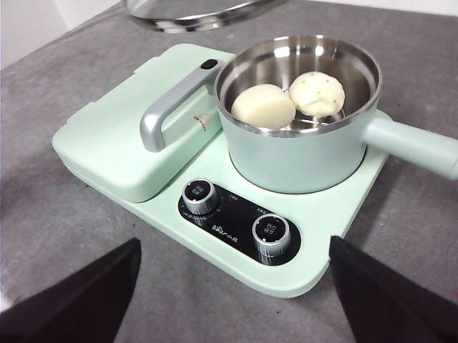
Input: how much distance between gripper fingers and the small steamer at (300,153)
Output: 17.1 centimetres
